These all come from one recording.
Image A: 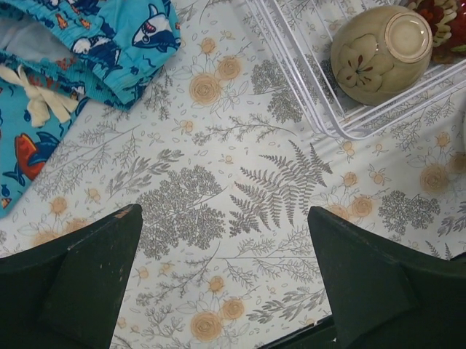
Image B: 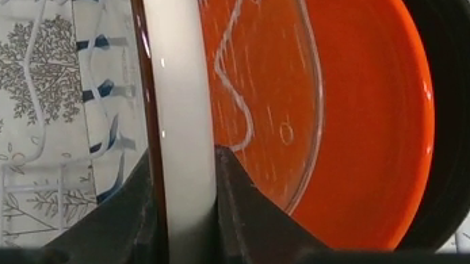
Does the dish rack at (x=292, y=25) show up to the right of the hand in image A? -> Yes.
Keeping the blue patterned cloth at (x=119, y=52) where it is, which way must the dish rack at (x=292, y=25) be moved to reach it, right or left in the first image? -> Left.
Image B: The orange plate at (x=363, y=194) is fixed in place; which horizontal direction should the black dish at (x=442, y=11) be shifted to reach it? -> Left.
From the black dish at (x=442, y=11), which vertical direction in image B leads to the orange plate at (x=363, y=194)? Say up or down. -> Down.
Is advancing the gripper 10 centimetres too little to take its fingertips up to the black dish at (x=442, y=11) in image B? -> No.
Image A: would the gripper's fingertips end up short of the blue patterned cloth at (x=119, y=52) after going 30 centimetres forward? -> No.
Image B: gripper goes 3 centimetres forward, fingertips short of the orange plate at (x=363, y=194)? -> No.
